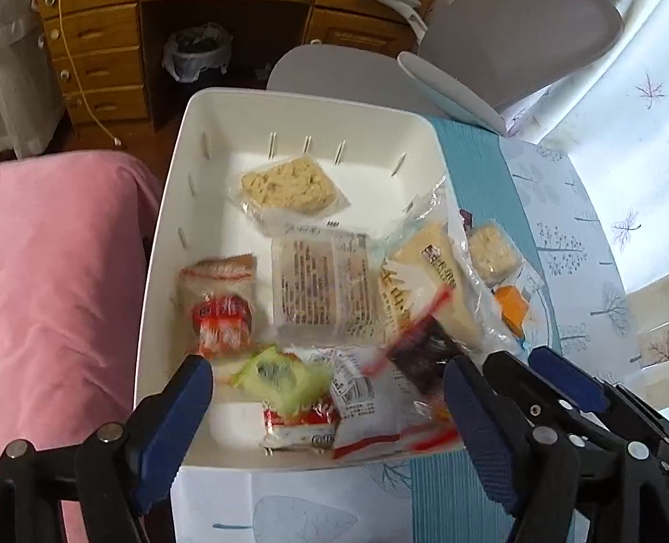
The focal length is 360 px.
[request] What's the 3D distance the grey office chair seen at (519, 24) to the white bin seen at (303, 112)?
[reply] Approximately 58.1 cm.
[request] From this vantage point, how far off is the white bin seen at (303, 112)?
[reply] Approximately 33.4 cm.
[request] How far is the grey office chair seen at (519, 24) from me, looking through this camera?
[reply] Approximately 54.0 cm.
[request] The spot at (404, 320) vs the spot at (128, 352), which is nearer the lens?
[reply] The spot at (404, 320).
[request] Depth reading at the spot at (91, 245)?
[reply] Approximately 42.0 cm.
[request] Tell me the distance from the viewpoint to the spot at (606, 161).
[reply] Approximately 50.2 cm.
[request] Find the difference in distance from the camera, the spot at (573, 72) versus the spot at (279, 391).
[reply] Approximately 23.1 cm.
